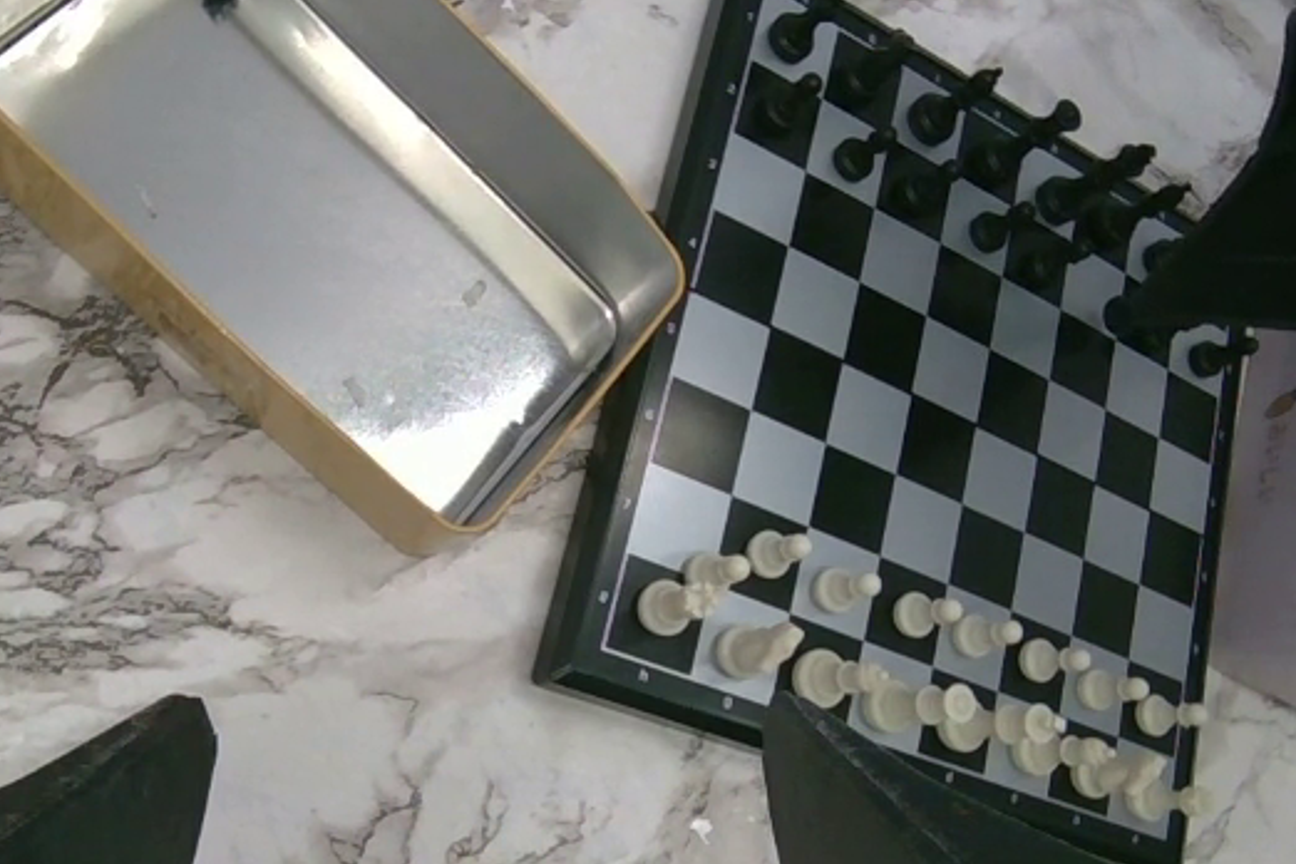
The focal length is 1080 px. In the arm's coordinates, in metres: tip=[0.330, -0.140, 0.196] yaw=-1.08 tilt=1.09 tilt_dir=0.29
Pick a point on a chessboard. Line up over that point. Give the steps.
Chessboard: pixel (887, 403)
Spot straight below the gripper: (283, 753)
Gap right in the picture ≈ 0.209 m
Gap up in the picture ≈ 0.126 m
Picture right, in the arm's axes = (cos(yaw), sin(yaw)) = (cos(-1.08), sin(-1.08)) = (0.471, -0.882)
Picture up, in the arm's axes = (-sin(yaw), cos(yaw)) = (0.882, 0.471)
Move = gap right × picture right + gap up × picture up = 0.209 × (0.471, -0.882) + 0.126 × (0.882, 0.471) = (0.210, -0.125) m
Goal = tip + move = (0.330, -0.140) + (0.210, -0.125) = (0.540, -0.265) m
Length of the move = √(0.210² + (-0.125)²) = 0.244 m
Already lined up (within 0.02 m)? 0.244 ≥ 0.02, so no
